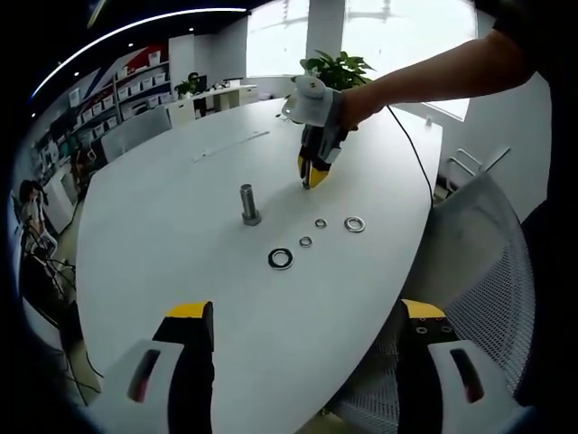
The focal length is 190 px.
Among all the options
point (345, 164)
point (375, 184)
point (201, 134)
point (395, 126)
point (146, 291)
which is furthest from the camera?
point (395, 126)

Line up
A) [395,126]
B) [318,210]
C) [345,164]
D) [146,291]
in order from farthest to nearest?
1. [395,126]
2. [345,164]
3. [318,210]
4. [146,291]

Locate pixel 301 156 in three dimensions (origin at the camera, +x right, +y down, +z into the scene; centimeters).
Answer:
(0.3, -12.6, 35.8)

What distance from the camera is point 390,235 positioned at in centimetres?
29.2

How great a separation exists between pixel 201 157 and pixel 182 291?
1.358ft

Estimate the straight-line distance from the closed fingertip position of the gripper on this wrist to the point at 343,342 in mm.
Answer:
105

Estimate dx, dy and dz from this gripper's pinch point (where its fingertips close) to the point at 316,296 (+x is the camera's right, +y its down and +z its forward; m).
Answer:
(0.017, 0.031, 0.102)

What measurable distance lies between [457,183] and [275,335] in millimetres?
1693

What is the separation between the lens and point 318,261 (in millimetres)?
254

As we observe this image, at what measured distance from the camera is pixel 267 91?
294.8 centimetres

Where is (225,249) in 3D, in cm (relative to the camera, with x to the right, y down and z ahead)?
(-10.8, 4.0, 26.2)

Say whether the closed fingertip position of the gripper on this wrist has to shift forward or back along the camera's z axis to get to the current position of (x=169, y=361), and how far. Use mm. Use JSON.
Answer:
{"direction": "back", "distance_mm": 67}

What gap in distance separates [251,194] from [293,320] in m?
0.179

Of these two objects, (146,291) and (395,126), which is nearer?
(146,291)

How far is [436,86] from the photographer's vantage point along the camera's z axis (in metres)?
0.183

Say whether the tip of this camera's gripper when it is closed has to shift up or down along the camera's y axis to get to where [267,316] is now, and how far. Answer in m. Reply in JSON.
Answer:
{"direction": "down", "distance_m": 0.049}

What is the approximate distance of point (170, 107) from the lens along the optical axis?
163.8 cm

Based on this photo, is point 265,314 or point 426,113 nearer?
point 265,314

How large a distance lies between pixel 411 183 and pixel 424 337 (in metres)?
0.449

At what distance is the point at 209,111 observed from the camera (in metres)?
2.442

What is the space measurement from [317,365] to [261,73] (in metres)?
4.049

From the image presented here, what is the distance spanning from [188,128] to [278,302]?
0.936 meters

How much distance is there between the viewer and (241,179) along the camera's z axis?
395mm

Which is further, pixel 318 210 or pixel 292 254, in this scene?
pixel 318 210

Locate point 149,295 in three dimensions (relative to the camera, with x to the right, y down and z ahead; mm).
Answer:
(-211, 103, 191)

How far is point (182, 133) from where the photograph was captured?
694 mm

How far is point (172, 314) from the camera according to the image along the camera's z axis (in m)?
0.082
